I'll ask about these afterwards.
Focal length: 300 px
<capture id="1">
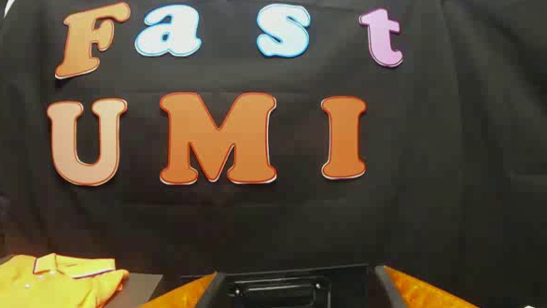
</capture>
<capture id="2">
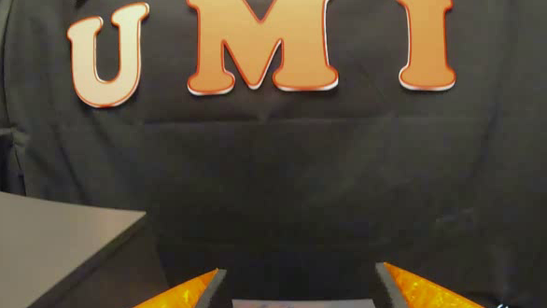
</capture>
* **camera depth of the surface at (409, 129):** 715 millimeters
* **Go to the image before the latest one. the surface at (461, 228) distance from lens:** 1074 millimeters
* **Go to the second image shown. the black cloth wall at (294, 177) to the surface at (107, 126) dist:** 567 millimeters
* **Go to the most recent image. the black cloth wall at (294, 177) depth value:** 769 millimeters
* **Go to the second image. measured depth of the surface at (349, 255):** 813 millimeters
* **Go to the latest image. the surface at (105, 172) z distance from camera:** 826 millimeters
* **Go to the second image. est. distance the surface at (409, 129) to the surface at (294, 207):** 384 millimeters
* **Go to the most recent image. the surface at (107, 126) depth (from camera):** 786 millimeters
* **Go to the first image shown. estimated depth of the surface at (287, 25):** 1012 millimeters
